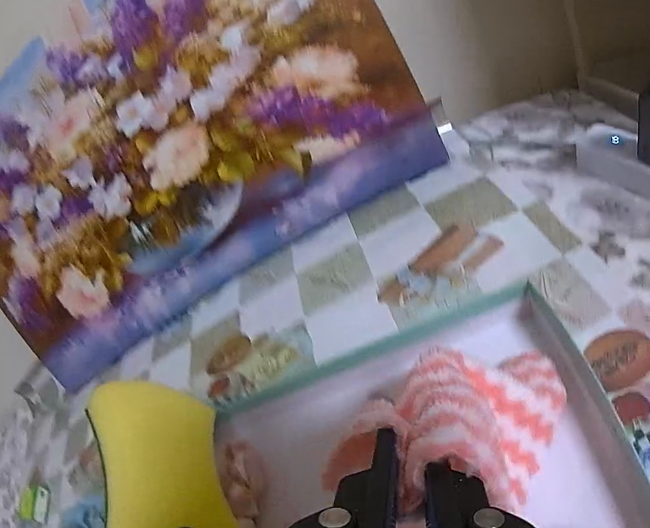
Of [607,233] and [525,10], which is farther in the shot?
[525,10]

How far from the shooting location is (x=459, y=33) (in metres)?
0.41

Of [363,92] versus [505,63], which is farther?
[505,63]

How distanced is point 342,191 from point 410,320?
0.574 ft

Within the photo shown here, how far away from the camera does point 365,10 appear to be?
33.2cm

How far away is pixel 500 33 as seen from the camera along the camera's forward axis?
0.41 meters

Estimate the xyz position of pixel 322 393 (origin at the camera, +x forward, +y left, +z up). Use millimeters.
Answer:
(257, 3, -86)

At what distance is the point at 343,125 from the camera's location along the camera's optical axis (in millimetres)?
375

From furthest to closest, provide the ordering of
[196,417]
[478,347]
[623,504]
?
[478,347] → [196,417] → [623,504]

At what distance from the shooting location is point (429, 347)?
0.784 ft

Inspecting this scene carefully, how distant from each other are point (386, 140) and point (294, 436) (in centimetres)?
28.3

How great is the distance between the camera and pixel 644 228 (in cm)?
22.6

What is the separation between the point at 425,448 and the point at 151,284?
399 millimetres

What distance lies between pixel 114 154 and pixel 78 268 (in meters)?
0.14

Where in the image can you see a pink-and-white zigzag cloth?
(481, 405)

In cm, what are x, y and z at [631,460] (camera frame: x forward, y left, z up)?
(12.2, -13.5, -8.4)

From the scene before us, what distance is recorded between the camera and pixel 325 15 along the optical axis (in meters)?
0.33

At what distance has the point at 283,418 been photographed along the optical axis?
0.867 ft
